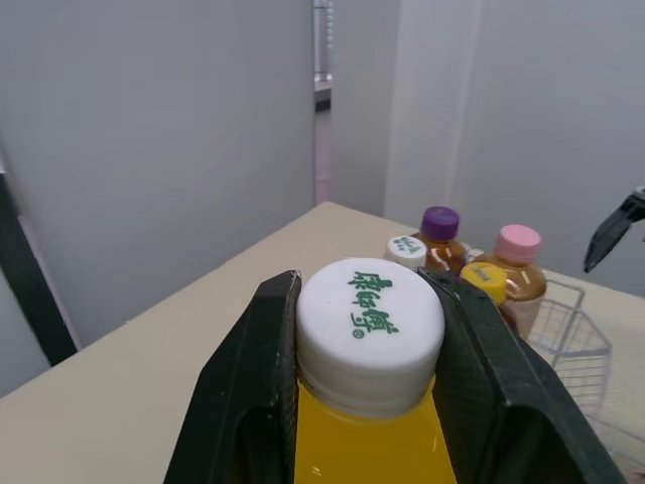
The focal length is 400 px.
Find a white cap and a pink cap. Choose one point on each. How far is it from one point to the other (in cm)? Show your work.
White cap: at (370, 318), depth ~ 7.9 cm
Pink cap: at (518, 241), depth ~ 30.0 cm
Difference across the image ~ 14.0 cm
Depth difference = 30.0 - 7.9 = 22.1 cm
Straight-line distance = sqrt(difference across the image**2 + depth difference**2) = sqrt(14.0**2 + 22.1**2) = 26.2 cm
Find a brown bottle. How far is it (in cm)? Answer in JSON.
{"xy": [446, 254], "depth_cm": 33.4}
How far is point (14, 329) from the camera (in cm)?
62.9
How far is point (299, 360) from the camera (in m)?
0.081
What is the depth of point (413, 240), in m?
0.292
